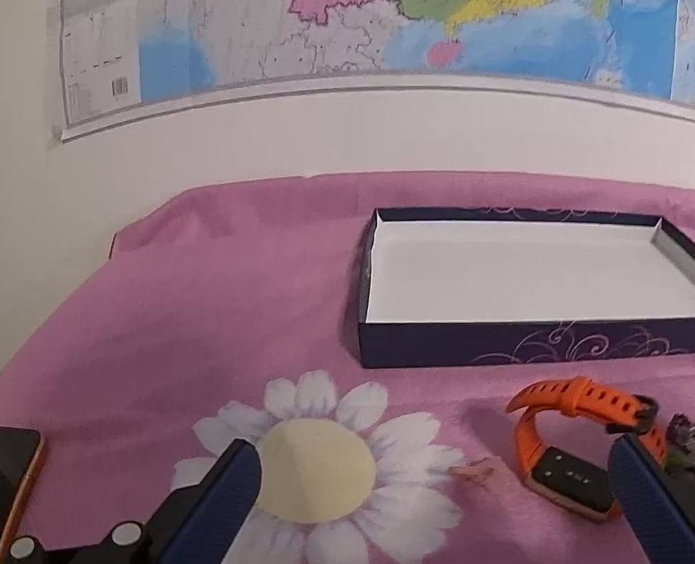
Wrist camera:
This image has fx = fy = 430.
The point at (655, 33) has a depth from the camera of 343 millimetres.
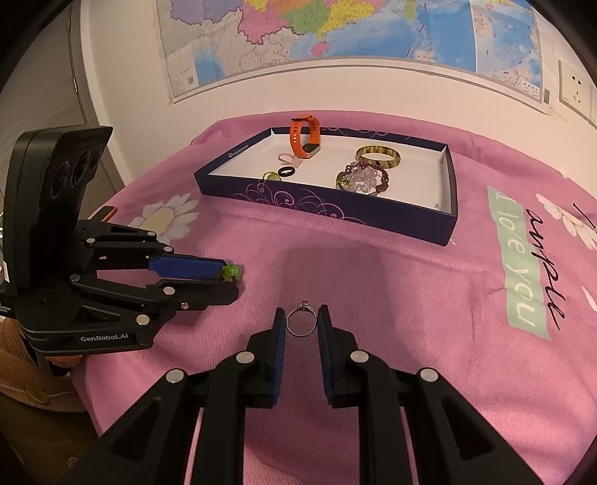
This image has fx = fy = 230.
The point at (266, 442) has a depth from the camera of 89 millimetres.
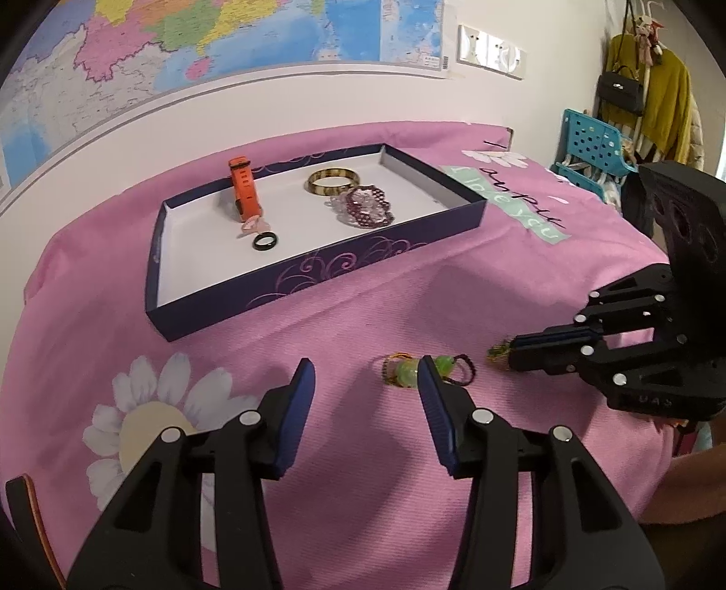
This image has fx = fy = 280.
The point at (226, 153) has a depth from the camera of 318 millimetres.
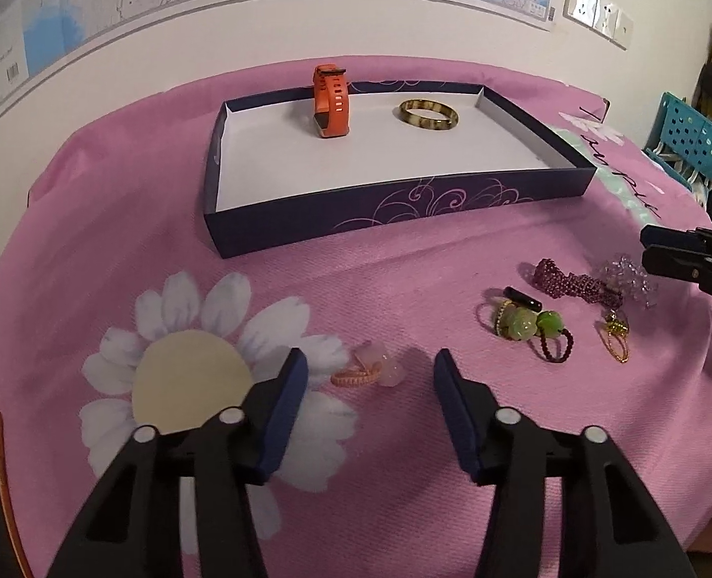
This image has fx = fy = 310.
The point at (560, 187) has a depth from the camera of 198 millimetres.
